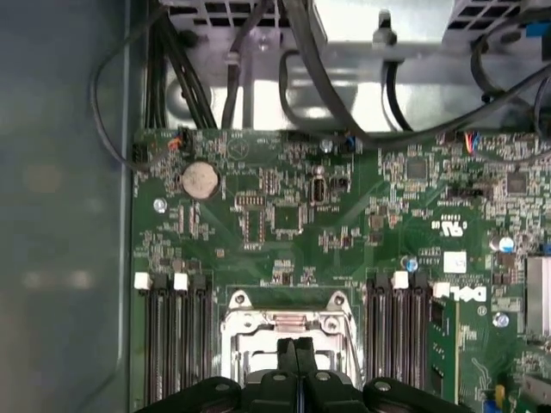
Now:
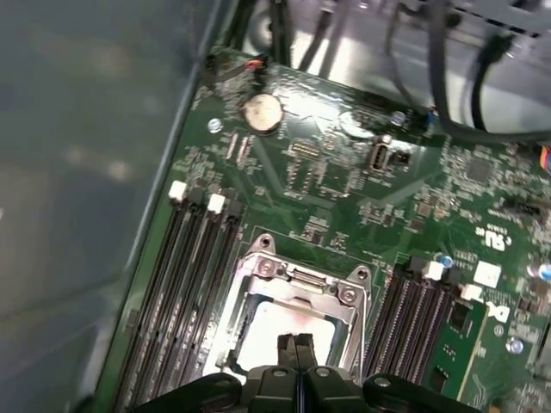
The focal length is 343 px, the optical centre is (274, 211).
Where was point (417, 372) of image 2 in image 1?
[418, 376]
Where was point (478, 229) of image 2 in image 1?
[433, 223]
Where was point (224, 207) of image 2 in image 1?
[191, 282]
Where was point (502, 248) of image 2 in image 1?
[460, 233]
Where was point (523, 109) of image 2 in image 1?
[443, 95]
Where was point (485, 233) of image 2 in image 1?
[441, 225]
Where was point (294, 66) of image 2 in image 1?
[218, 124]
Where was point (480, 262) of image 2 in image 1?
[445, 253]
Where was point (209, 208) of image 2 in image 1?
[176, 288]
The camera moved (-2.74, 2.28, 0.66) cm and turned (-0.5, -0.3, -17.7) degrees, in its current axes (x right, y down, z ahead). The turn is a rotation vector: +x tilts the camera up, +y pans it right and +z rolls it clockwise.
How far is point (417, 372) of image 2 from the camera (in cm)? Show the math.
Same point in image 1: (418, 376)
Lens distortion: small
Without the rotation = (418, 376) rotated by (0.5, 0.3, 17.7) degrees = (363, 409)
Parallax in x = 363 − 417 = -54 px
Pixels from centre = 363 − 274 = 89 px
Depth = (focal length × move right − pixels from centre × move ahead) ÷ parallax = (343 × (-2.74) − 89 × 0.66) ÷ (-54) = (-939.82 − 58.74) ÷ (-54) = -998.56 ÷ (-54) = 18.5 cm
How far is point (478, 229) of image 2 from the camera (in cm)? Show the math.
Same point in image 1: (433, 223)
Lens distortion: small
Without the rotation = (433, 223) rotated by (0.5, 0.3, 17.7) degrees = (424, 268)
Parallax in x = 424 − 478 = -54 px
Pixels from centre = 424 − 274 = 150 px
Depth = (focal length × move right − pixels from centre × move ahead) ÷ parallax = (343 × (-2.74) − 150 × 0.66) ÷ (-54) = (-939.82 − 99) ÷ (-54) = -1038.82 ÷ (-54) = 19.2 cm
